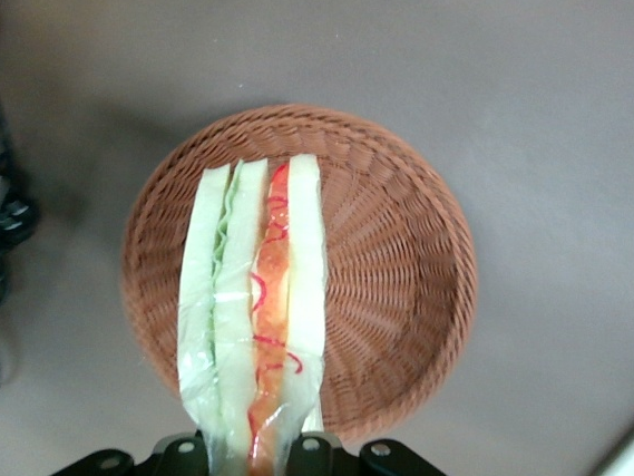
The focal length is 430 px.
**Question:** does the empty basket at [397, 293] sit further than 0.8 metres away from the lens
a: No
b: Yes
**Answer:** a

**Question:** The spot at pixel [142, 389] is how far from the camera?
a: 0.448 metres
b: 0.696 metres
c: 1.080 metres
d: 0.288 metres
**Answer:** a

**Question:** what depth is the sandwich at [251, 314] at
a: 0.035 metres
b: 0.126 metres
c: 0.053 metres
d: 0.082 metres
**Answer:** b

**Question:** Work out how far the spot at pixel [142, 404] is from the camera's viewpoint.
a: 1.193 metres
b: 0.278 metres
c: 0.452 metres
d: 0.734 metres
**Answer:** c

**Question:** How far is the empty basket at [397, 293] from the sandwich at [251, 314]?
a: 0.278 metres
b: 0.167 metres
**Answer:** a

